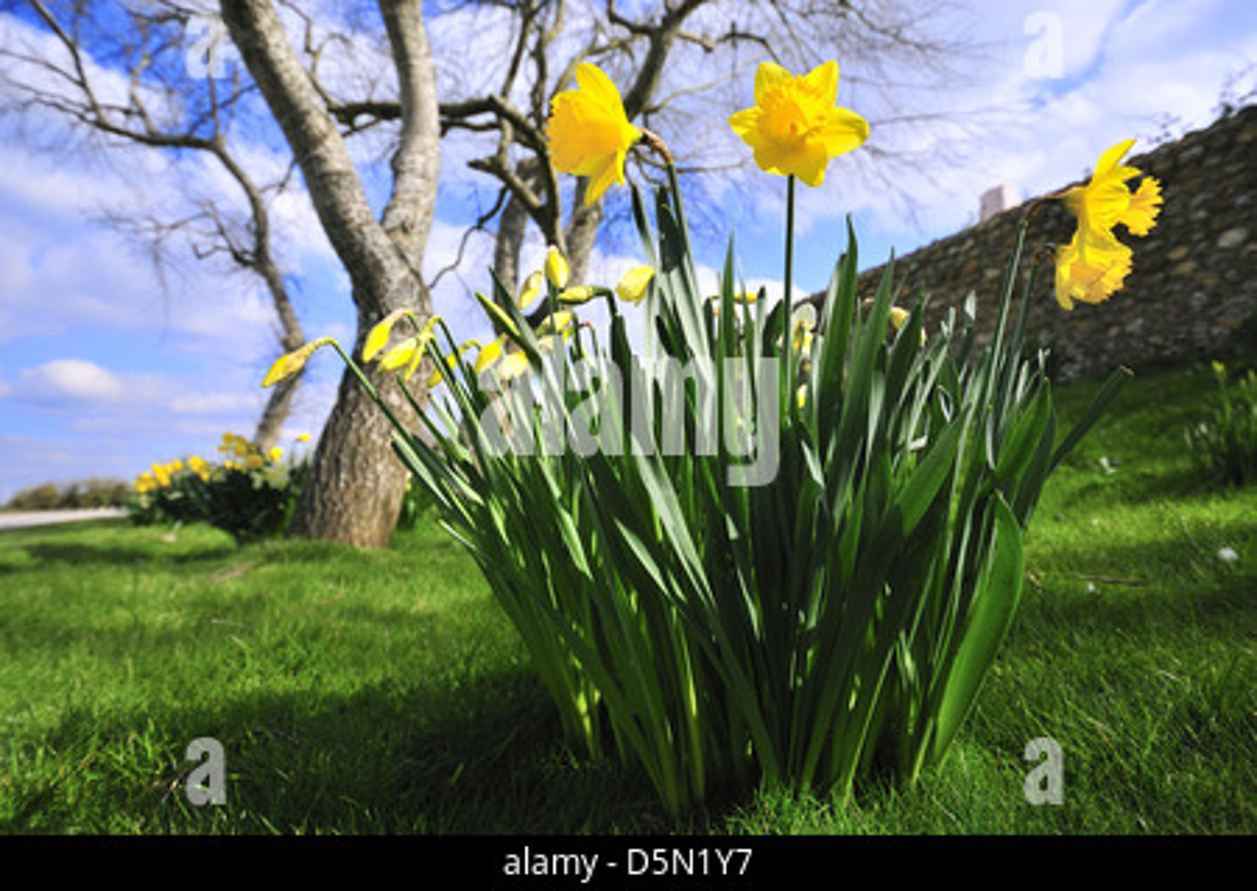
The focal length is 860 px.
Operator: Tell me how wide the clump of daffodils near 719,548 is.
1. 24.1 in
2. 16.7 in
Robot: 2.
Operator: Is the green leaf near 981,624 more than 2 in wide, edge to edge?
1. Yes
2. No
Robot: 2.
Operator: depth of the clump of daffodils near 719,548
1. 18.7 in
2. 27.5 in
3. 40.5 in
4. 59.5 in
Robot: 1.
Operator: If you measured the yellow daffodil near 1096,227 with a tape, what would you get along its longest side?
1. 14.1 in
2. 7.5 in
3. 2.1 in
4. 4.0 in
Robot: 4.
